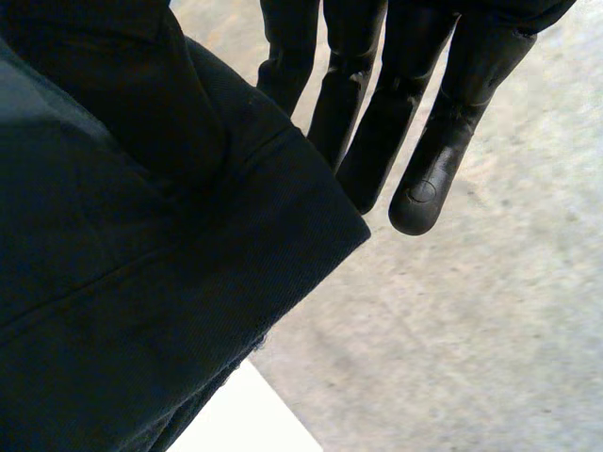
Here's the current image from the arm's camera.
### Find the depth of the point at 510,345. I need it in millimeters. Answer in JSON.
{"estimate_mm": 670}

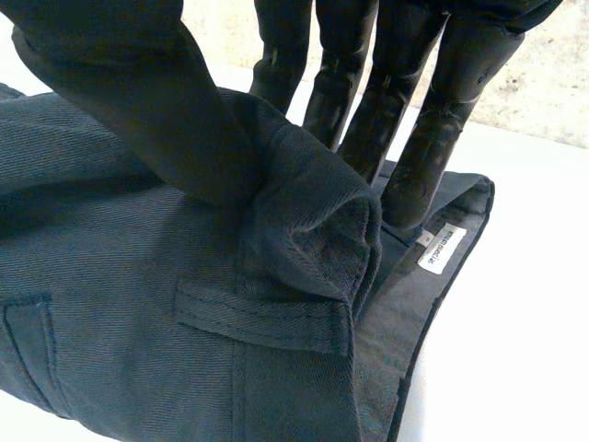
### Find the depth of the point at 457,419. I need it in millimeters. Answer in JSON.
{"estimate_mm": 160}

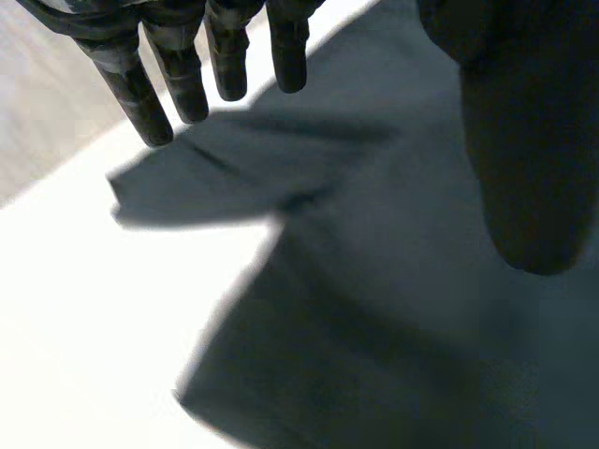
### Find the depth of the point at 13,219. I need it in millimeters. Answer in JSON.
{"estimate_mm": 573}

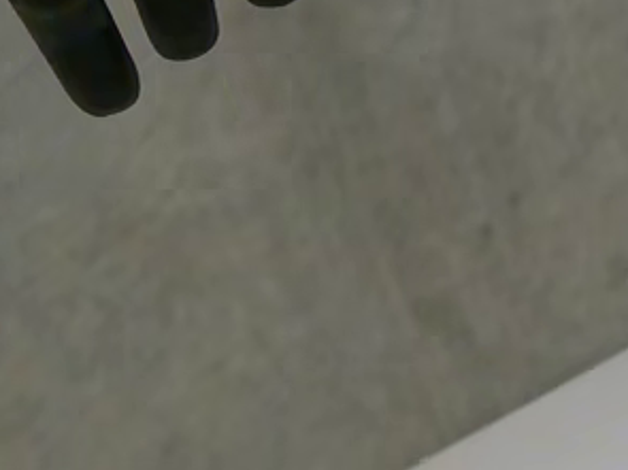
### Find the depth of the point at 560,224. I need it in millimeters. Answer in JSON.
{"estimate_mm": 720}

